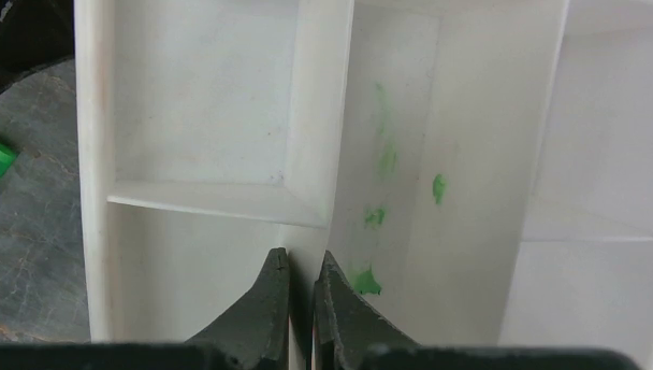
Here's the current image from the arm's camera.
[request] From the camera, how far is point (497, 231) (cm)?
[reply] 14.9 centimeters
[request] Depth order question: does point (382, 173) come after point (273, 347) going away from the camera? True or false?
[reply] true
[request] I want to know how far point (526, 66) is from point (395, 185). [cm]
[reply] 5.7 centimeters
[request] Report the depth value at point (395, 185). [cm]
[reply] 17.1 centimeters
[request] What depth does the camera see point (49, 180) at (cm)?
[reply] 31.3 centimeters
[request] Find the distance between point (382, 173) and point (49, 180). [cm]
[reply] 25.6 centimeters
